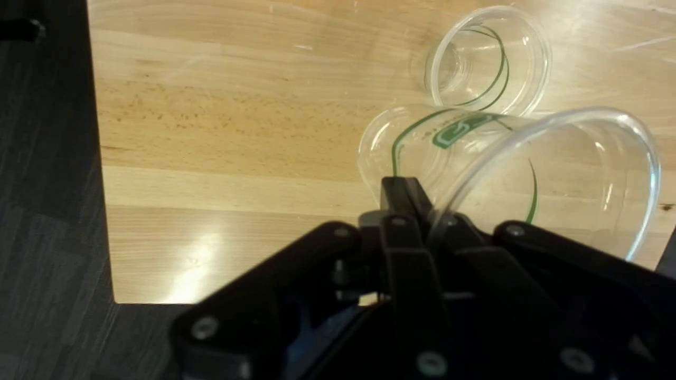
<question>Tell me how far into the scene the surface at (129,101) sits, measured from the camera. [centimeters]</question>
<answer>Around 38.8 cm</answer>
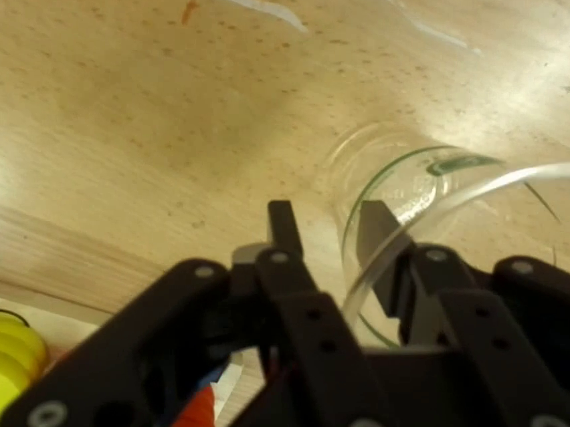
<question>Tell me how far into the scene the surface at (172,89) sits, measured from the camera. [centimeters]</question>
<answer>Around 23.5 cm</answer>
